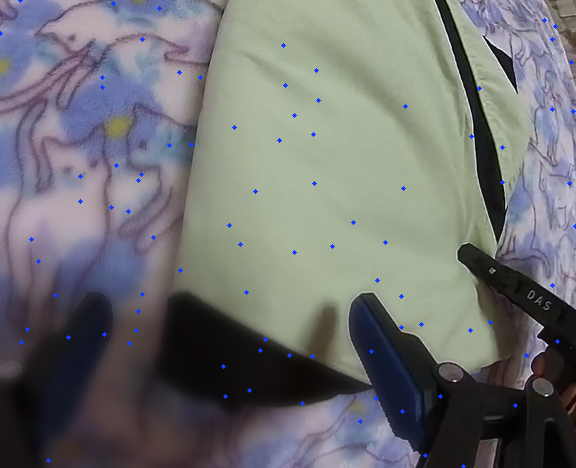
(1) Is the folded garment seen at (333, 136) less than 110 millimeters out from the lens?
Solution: No.
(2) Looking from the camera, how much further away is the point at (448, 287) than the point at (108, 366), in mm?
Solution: Approx. 83 millimeters.
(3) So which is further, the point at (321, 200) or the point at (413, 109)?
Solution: The point at (413, 109).
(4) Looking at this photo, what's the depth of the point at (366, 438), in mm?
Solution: Approx. 228 millimeters.
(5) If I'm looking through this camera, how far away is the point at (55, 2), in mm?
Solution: Approx. 150 millimeters.
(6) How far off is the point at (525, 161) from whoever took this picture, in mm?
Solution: Approx. 324 millimeters.
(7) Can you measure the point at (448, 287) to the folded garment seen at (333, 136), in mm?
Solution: Approx. 144 millimeters.
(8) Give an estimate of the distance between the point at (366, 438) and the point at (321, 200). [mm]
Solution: Approx. 178 millimeters.
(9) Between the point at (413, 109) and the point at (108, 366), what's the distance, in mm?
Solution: Approx. 236 millimeters.
